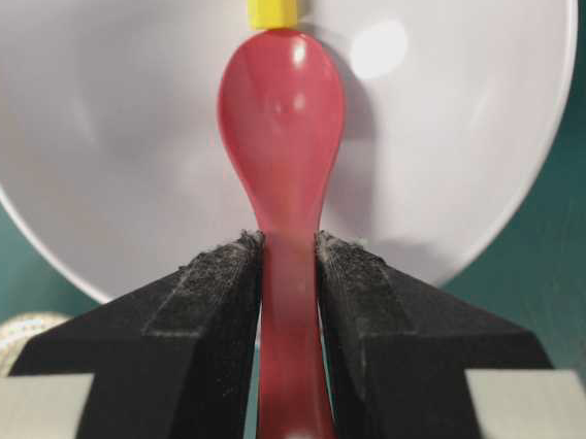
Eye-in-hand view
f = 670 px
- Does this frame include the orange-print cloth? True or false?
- False.
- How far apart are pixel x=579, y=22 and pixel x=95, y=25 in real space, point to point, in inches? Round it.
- Approx. 6 in.
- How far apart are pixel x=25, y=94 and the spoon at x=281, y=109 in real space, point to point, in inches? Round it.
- Approx. 3 in.
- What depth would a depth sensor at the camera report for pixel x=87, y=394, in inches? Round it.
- Approx. 3 in.
